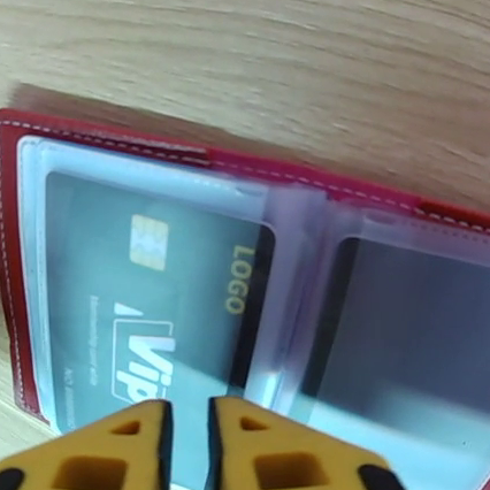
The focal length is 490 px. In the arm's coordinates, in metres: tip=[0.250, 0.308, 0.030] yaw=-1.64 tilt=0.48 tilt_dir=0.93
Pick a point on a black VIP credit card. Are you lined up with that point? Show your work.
Black VIP credit card: pixel (157, 282)
Going straight down, the gripper lands at: (221, 381)
Error right in the image ≈ -0.015 m
Error up in the image ≈ 0.022 m
Image right, in the arm's axes = (cos(yaw), sin(yaw)) = (cos(-1.64), sin(-1.64)) = (-0.069, -0.998)
Image up, in the arm's axes = (-sin(yaw), cos(yaw)) = (0.998, -0.069)
Move = error right × image right + error up × image up = -0.015 × (-0.069, -0.998) + 0.022 × (0.998, -0.069) = (0.023, 0.013) m
New position = tip + move = (0.250, 0.308) + (0.023, 0.013) = (0.273, 0.321) m
Length of the move = √(0.023² + 0.013²) = 0.026 m
Lined up (within 0.02 m)? 0.026 ≥ 0.02, so no
